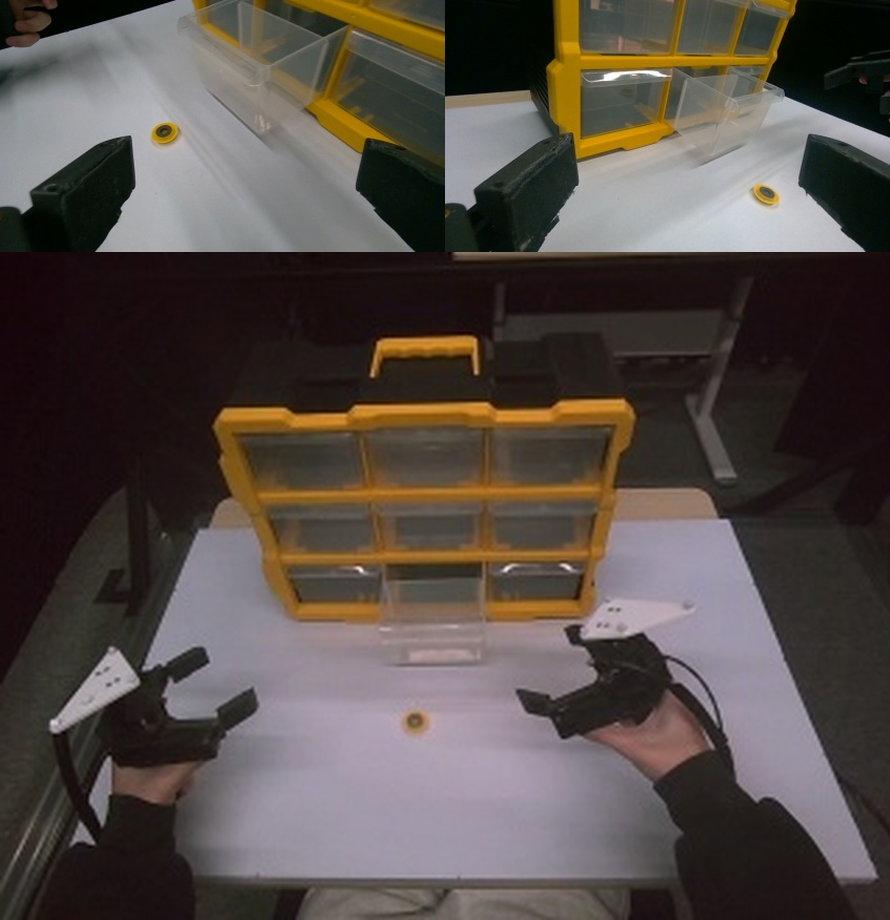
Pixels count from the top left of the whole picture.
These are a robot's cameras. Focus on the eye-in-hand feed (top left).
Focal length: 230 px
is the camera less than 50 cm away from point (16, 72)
Yes
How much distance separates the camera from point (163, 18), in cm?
45.7 cm
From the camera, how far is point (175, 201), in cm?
20.4 cm
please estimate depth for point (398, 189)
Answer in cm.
6.5 cm
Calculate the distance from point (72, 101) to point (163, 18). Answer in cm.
25.2 cm
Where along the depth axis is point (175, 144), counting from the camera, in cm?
24.7 cm
